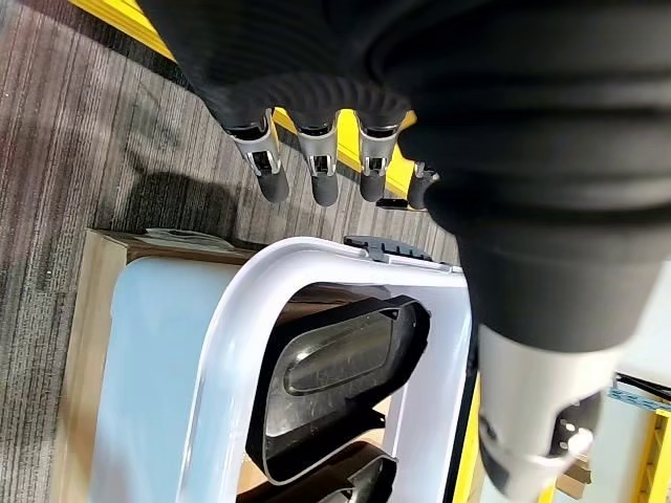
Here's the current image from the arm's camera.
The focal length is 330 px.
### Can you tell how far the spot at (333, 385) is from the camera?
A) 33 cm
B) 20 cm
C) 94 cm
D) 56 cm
A

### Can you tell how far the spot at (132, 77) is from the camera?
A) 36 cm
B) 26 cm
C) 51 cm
C

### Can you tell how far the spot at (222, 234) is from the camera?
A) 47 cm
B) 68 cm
B

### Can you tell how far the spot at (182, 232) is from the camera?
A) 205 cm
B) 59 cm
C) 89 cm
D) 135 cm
B

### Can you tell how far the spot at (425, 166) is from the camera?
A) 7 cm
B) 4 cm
A

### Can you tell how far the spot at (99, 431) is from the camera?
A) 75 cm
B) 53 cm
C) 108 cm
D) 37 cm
D

